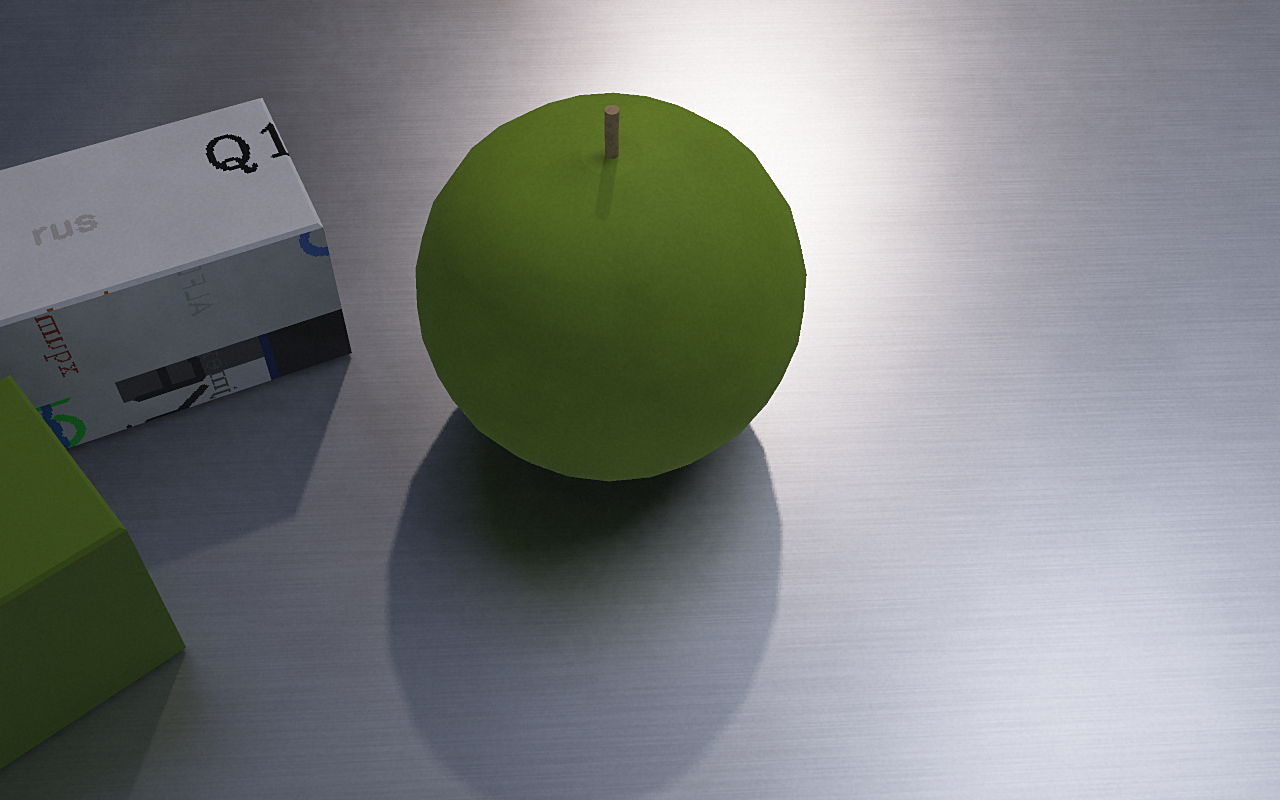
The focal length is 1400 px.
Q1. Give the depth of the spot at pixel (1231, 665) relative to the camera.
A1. 266 mm

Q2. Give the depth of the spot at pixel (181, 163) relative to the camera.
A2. 285 mm

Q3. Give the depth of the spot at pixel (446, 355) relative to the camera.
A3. 256 mm

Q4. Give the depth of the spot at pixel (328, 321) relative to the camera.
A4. 297 mm

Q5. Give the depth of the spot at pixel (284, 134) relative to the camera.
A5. 351 mm

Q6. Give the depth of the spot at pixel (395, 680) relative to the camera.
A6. 260 mm

